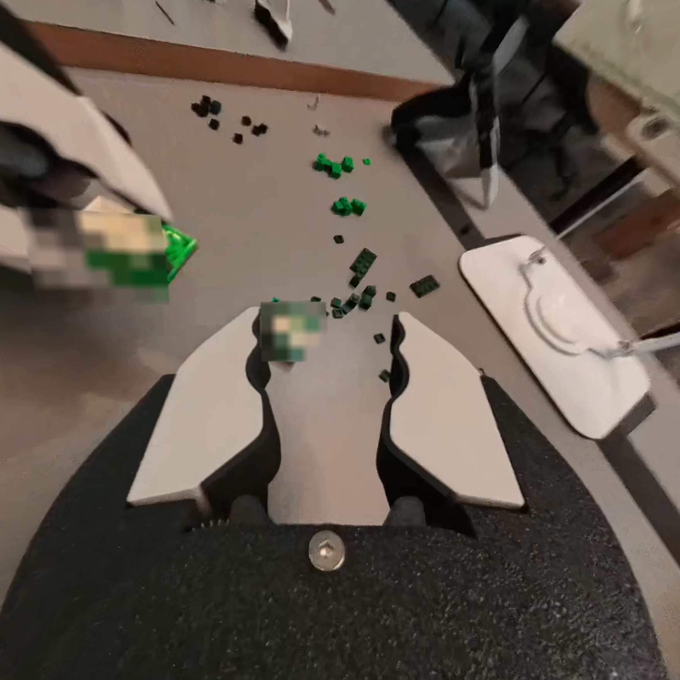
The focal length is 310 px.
depth margin pixel <311, 96> over pixel <597, 494> - 5 inches
depth at the white stand located at <552, 334> - 13 inches
farther item, pixel <111, 77> vs pixel <277, 511> - pixel <111, 77>
